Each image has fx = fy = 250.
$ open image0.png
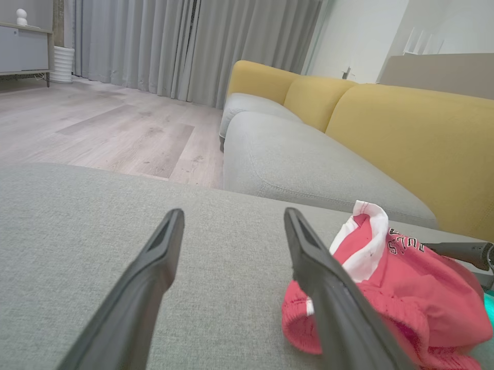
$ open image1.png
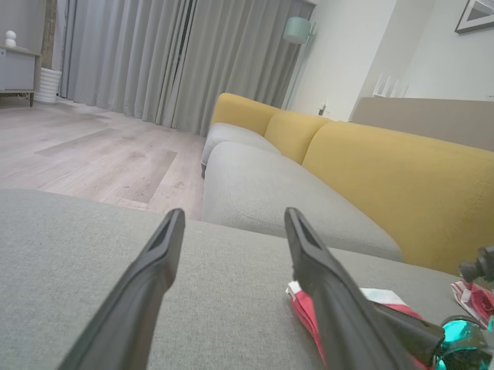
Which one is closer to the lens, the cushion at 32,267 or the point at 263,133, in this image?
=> In this photo, of the cushion at 32,267 and the point at 263,133, the one closer to the camera is the cushion at 32,267.
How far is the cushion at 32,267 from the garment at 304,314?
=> The estimated distance from the garment at 304,314 to the cushion at 32,267 is 10.6 inches.
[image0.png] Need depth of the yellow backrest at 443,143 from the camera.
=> In camera coordinates, the yellow backrest at 443,143 has a depth of 32.0 inches.
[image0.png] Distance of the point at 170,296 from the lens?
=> The point at 170,296 appears at a camera distance of 7.7 inches.
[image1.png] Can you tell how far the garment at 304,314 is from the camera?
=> Along the camera's viewing axis, the garment at 304,314 is 9.5 inches out.
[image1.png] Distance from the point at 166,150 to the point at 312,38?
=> A string stretched from the point at 312,38 to the point at 166,150 would measure 89.8 inches.
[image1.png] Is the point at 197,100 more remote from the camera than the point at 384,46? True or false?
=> True.
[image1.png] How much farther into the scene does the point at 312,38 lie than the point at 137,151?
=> The depth gap between the point at 137,151 and the farther point at 312,38 is 46.0 inches.
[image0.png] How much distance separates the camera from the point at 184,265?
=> In camera coordinates, the point at 184,265 has a depth of 9.1 inches.
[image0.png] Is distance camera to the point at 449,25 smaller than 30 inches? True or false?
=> False.
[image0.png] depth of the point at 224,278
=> The distance from the camera to the point at 224,278 comes out to 9.0 inches.
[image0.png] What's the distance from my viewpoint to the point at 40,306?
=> The point at 40,306 sits 6.3 inches from the camera.
